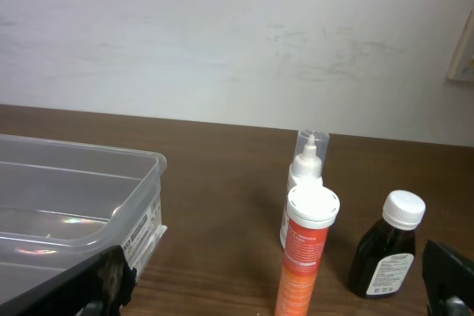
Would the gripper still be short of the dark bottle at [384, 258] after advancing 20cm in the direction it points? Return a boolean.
false
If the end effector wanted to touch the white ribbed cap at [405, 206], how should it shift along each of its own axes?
11.3cm right / 6.0cm down / 12.0cm forward
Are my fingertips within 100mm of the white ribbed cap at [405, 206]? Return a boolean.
false
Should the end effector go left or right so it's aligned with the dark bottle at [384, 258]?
right
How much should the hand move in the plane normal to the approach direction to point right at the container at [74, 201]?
22.3cm left / 11.4cm down
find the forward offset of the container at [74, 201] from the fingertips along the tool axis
roughly 20.6cm
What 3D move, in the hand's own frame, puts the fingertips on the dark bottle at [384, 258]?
10.4cm right / 11.2cm down / 11.7cm forward
